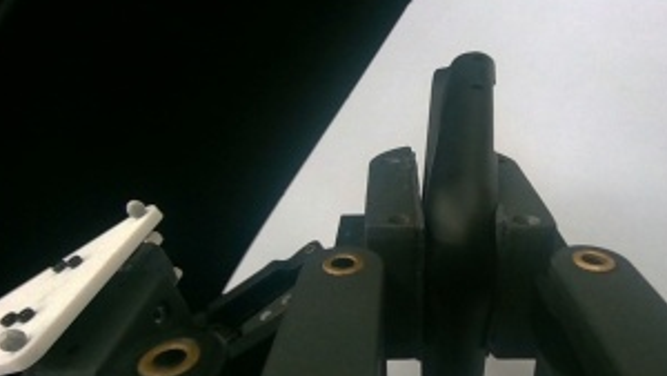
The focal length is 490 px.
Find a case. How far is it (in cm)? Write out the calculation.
Position in the image: (459, 223)
Edges: (424, 258), (493, 259)
Apparent span = √((493 − 424)² + (259 − 258)²) = 69 px
True span ≈ 1.2 cm
Depth = focal length × true span / apparent span = 490 × 1.2 / 69 = 8.5 cm
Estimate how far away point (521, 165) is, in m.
0.307
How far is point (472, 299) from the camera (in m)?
0.083
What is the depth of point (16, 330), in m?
0.140
